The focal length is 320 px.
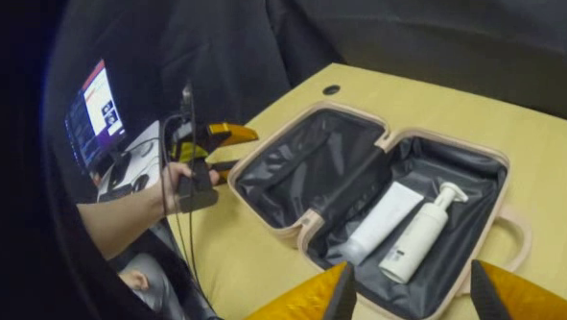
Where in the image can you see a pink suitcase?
[433, 139]

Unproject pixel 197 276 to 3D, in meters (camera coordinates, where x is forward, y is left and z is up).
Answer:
(0.538, 0.180, -0.234)

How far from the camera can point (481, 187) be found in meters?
0.434

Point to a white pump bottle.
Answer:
(418, 238)

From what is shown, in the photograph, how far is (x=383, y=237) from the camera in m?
0.440

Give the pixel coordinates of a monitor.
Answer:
(97, 113)

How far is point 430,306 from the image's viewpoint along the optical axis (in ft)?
1.140

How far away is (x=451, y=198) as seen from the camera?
43.2 cm

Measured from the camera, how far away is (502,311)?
0.252 feet

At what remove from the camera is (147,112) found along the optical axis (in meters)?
1.149

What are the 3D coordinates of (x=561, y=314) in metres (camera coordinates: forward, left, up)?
(0.061, -0.084, -0.062)

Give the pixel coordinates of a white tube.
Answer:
(380,222)

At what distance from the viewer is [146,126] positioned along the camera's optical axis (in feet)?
3.942

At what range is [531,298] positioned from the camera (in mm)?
76
